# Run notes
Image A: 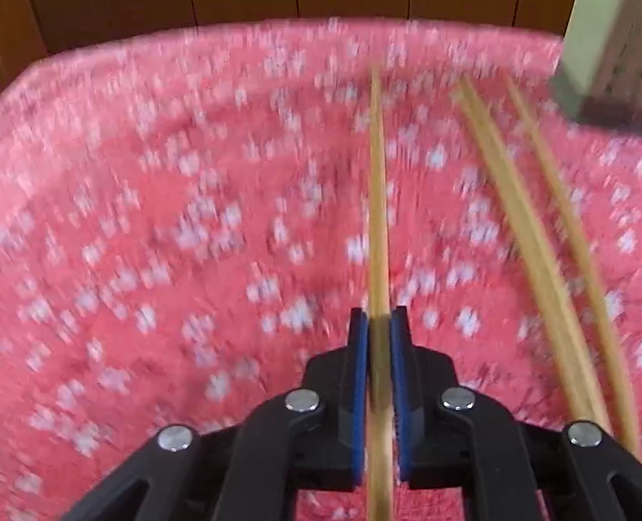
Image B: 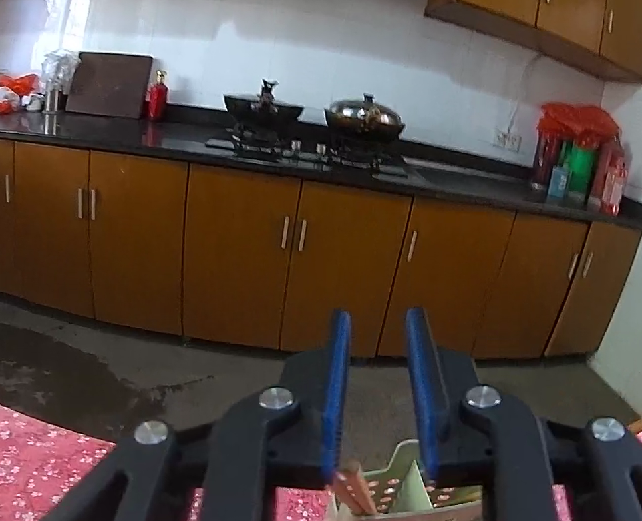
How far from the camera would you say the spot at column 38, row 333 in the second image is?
128.6 cm
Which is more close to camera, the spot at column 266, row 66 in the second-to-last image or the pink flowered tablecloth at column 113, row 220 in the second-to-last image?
the pink flowered tablecloth at column 113, row 220 in the second-to-last image
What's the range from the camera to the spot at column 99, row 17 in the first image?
114.2 cm
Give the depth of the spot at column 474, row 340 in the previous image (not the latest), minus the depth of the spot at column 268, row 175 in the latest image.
-108.3 cm
